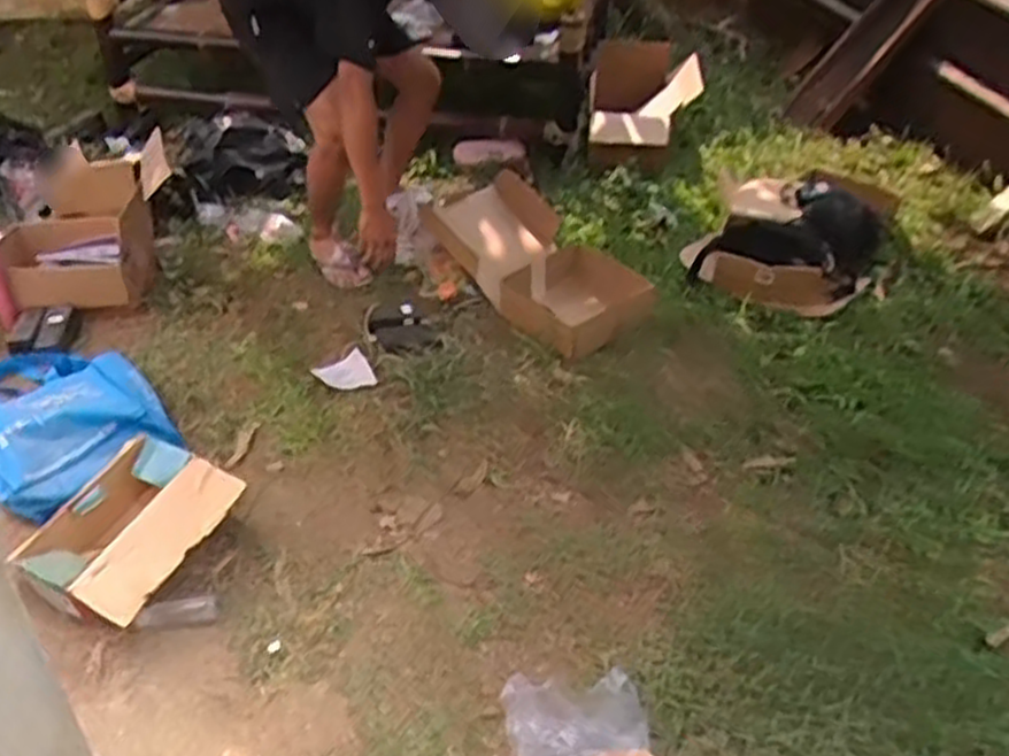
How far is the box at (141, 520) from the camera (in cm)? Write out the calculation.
Edges: (54, 605), (202, 458)
Physical size ~ 33.7 cm
Size in pixels = sqrt((202 - 54)**2 + (605 - 458)**2) = 209 px
Focal length ~ 900 px
Depth = focal length * physical size / size in pixels = 900 * 33.7 / 209 = 145.1 cm
